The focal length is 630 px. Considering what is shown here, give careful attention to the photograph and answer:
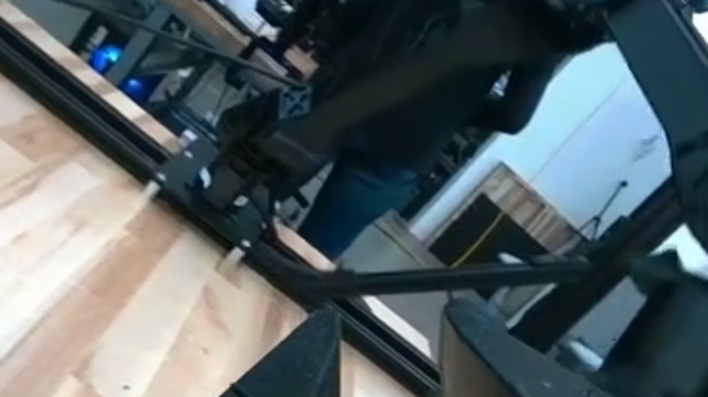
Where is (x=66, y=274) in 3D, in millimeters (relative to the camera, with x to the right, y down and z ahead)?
(-203, 54, 433)

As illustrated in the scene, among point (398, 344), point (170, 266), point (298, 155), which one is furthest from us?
point (398, 344)

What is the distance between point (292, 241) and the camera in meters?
0.785

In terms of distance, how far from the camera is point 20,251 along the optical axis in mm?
420

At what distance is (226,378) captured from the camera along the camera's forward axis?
471 millimetres

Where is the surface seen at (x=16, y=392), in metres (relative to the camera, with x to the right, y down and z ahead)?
(-0.182, 0.104, 0.326)

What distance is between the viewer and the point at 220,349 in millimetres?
498

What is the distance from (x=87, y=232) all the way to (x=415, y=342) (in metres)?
0.452

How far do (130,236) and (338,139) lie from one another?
0.208 metres

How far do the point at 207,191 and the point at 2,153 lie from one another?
0.198 meters

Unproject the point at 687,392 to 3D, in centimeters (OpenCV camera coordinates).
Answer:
(14.8, 8.6, 27.4)

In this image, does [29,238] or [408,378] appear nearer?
[29,238]

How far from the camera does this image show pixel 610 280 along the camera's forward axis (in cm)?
65.4

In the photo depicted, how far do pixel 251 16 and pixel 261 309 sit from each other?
1497 millimetres

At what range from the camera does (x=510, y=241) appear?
5031 millimetres

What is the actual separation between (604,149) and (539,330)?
4.260 metres

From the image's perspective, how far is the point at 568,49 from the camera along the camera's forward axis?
473 mm

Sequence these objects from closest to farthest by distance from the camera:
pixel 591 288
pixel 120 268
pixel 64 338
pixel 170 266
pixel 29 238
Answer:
pixel 64 338, pixel 29 238, pixel 120 268, pixel 170 266, pixel 591 288

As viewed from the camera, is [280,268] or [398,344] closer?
[280,268]

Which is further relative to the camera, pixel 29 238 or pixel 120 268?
pixel 120 268

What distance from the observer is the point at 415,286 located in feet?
2.197

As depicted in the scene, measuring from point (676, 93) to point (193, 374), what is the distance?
0.362 metres

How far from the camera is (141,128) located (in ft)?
2.425
